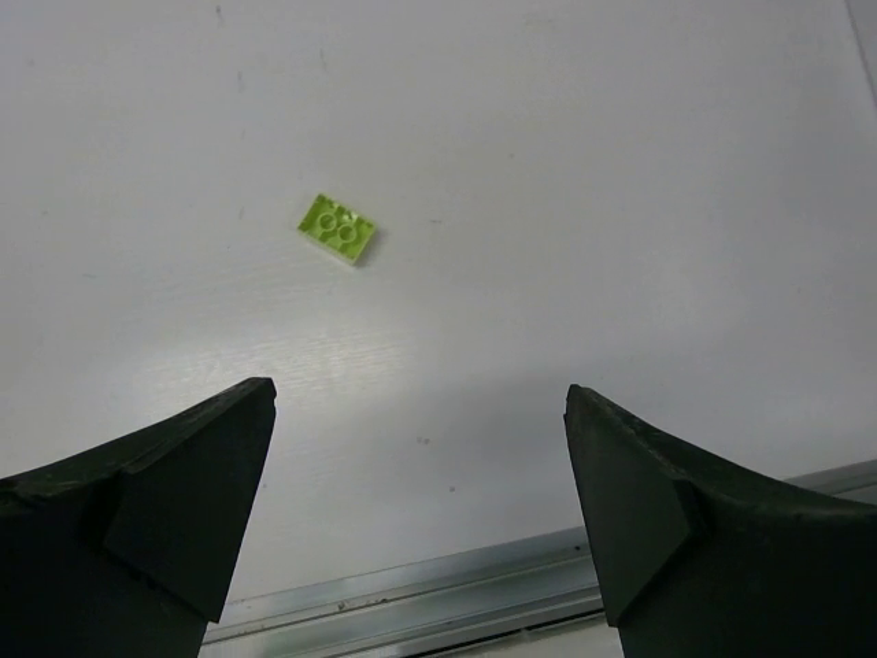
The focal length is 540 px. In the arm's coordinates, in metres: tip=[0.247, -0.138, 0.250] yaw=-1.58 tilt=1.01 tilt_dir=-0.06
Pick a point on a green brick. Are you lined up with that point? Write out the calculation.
Green brick: at (339, 229)
Going straight down, the gripper lands at: (406, 399)
Offset right in the picture ≈ -0.049 m
Offset up in the picture ≈ 0.118 m
Picture right, in the arm's axes = (cos(yaw), sin(yaw)) = (cos(-1.58), sin(-1.58)) = (-0.009, -1.000)
Picture up, in the arm's axes = (-sin(yaw), cos(yaw)) = (1.000, -0.009)
Move = offset right × picture right + offset up × picture up = -0.049 × (-0.009, -1.000) + 0.118 × (1.000, -0.009) = (0.118, 0.048) m
Target = tip + move = (0.247, -0.138) + (0.118, 0.048) = (0.365, -0.090) m
Length of the move = √(0.118² + 0.048²) = 0.127 m
Lined up (within 0.02 m)? 0.127 ≥ 0.02, so no
